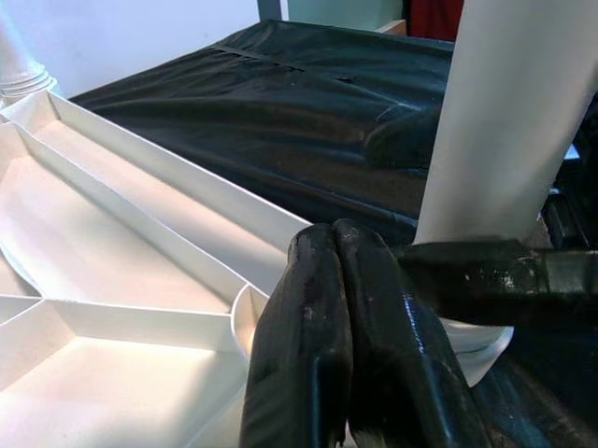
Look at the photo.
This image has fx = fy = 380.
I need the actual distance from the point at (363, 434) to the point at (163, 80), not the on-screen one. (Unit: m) Somewhere around 0.55 m.
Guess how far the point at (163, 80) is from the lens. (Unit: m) About 0.52 m from the camera.
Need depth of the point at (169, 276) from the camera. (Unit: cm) I'd say 20 cm.
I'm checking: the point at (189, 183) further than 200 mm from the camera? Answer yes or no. yes
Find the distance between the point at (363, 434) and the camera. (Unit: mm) I'd estimate 61 mm.
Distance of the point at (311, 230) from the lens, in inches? Maybe 4 in.
